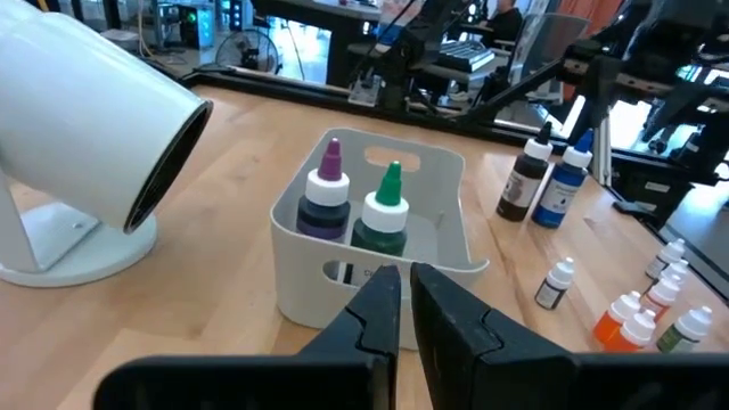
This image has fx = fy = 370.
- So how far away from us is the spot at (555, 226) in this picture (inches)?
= 17.4
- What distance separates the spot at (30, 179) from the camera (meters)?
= 0.212
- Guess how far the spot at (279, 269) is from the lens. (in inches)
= 9.3
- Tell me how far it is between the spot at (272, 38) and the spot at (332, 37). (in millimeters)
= 2621
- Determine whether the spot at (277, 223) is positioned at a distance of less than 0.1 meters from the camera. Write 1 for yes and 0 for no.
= 0
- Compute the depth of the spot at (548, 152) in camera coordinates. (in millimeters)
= 401
